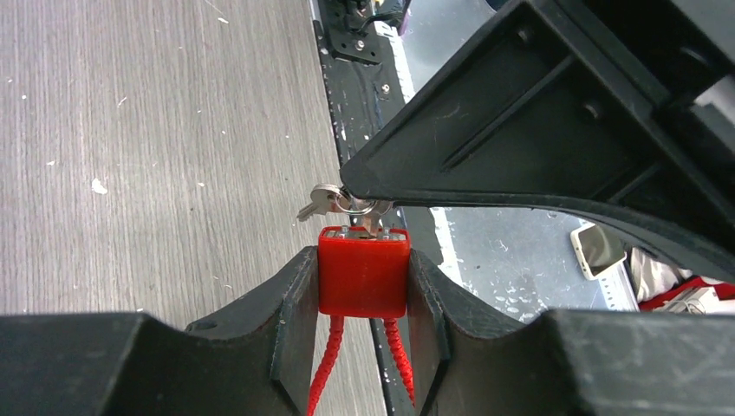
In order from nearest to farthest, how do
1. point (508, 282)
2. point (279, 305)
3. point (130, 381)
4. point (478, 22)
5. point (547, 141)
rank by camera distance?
point (130, 381) → point (279, 305) → point (547, 141) → point (508, 282) → point (478, 22)

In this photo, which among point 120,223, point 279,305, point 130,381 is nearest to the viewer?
point 130,381

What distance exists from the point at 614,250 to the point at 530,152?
25.96 inches

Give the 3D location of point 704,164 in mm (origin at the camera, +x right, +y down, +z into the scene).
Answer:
(86, -11, 94)

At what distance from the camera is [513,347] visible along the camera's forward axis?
0.142 ft

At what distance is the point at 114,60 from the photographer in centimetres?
26.7

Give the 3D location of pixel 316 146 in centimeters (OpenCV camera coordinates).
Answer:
(-4.8, -5.8, 35.2)

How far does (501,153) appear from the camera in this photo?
0.120 metres

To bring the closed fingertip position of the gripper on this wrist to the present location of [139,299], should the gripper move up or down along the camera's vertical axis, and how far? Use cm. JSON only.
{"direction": "down", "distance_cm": 3.9}

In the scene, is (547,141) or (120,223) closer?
(547,141)

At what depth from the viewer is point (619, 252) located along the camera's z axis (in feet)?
2.160

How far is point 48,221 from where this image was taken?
0.219m

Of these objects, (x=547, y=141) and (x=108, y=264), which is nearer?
(x=547, y=141)

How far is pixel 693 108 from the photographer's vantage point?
0.289 ft

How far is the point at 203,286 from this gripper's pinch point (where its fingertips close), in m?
0.159

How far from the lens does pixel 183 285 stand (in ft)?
0.824

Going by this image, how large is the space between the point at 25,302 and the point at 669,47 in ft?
0.988

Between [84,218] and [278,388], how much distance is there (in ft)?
0.726

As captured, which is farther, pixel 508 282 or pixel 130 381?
pixel 508 282

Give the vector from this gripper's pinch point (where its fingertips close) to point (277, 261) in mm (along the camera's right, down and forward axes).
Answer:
(-68, 23, 147)

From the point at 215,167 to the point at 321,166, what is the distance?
97mm

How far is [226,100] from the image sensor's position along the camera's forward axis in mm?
311

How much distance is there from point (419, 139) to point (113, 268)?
213 mm

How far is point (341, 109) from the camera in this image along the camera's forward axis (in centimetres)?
38.4

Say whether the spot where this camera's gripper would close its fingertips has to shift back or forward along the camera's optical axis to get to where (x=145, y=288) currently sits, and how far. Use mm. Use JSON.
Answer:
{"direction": "forward", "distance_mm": 88}

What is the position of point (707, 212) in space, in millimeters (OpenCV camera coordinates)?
(90, 1, 98)
